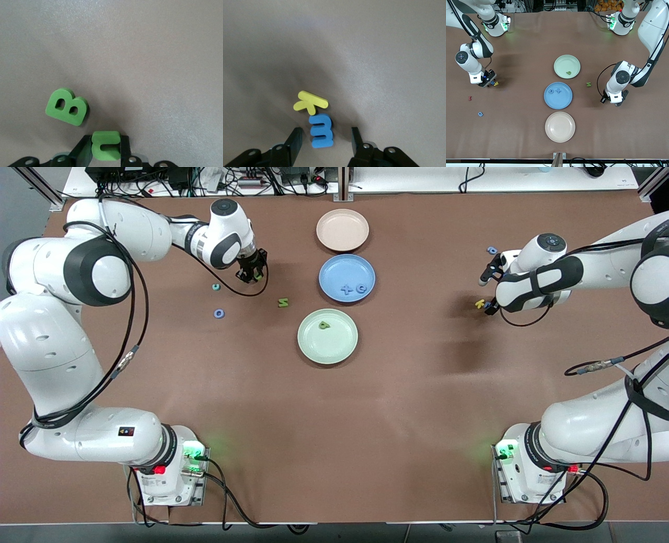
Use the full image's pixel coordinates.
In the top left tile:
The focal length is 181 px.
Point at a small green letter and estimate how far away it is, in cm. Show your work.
Location: (105, 137)
Opposite edges: (105, 131), (105, 160)
Apparent size = 160 − 131 = 29 px
True size ≈ 2.4 cm
Distance = focal length × true size ÷ apparent size = 181 × 2.4 ÷ 29 = 15.0 cm
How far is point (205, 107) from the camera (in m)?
0.157
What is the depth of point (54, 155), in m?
0.156
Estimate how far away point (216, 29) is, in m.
0.150
